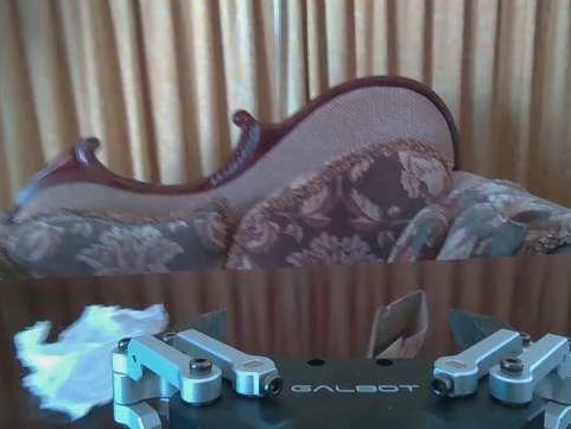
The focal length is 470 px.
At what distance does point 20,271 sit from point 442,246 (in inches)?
49.44

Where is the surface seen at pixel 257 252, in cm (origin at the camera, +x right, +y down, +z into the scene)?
(-8.6, 11.9, 147.4)

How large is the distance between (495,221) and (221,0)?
1.657 meters

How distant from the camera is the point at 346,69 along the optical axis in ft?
7.262

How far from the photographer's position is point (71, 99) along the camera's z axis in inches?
87.43

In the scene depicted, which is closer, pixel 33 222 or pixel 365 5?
pixel 33 222

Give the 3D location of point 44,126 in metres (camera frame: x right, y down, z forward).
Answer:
(-1.127, -0.414, 2.249)

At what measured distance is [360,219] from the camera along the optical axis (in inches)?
57.86

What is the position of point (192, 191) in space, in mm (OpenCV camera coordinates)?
(-334, -83, 1727)

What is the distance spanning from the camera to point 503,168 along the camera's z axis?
2.271m

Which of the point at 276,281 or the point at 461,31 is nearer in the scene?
the point at 276,281

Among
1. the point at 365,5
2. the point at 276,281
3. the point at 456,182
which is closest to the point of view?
the point at 276,281

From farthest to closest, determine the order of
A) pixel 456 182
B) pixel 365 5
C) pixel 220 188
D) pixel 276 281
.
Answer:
pixel 365 5
pixel 220 188
pixel 456 182
pixel 276 281

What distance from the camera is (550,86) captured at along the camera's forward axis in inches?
87.02

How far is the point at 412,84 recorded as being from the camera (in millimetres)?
1671

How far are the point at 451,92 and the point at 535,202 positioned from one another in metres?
1.190

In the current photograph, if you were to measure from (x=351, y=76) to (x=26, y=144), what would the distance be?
1.581m

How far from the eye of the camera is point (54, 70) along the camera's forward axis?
7.159 ft

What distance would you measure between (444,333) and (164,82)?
202.4cm

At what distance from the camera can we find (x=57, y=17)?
2123 mm

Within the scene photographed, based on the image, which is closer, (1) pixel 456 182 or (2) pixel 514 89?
(1) pixel 456 182

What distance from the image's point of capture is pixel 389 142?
4.889 feet

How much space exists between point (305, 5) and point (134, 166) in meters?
1.104
